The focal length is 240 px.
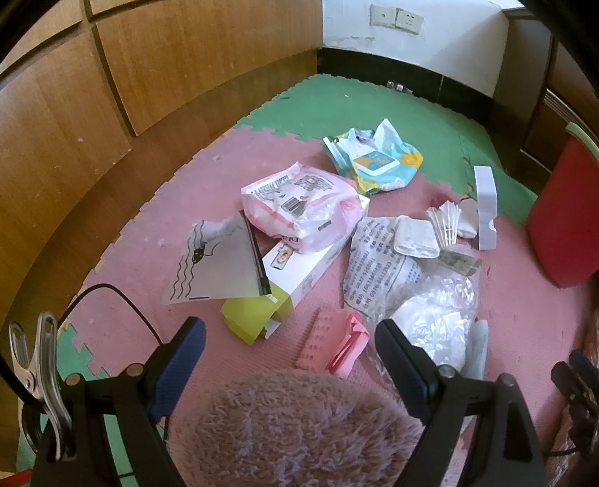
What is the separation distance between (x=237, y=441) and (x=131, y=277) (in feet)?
1.018

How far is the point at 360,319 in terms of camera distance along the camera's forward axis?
0.225m

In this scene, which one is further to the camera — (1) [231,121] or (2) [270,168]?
(1) [231,121]

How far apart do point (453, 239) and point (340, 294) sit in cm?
17.8

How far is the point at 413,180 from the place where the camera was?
400 mm

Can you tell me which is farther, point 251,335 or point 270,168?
point 270,168

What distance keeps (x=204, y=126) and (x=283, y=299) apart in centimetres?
41.1

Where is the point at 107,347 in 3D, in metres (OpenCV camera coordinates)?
(-0.261, 0.140, 0.228)

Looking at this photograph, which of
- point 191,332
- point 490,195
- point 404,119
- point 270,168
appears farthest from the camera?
point 404,119

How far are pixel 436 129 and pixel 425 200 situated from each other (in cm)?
34.4

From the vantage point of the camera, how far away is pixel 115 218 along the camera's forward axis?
12.75 inches

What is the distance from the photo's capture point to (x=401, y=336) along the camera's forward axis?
0.089 metres

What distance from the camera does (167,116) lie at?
1.091 feet

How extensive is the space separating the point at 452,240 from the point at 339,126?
1.197 ft

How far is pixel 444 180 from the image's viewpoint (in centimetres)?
40.6

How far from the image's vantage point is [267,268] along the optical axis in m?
0.254

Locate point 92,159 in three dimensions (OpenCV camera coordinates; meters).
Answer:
(-0.270, -0.116, 0.216)

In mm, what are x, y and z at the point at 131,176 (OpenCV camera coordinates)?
(-280, -117, 324)

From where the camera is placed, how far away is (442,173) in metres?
0.420

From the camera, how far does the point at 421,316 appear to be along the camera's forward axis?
8.05 inches

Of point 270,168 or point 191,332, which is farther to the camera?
point 270,168

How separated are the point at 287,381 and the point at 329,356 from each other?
0.107 metres

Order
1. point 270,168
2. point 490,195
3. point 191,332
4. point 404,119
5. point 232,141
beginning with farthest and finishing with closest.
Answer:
point 404,119 → point 232,141 → point 270,168 → point 490,195 → point 191,332
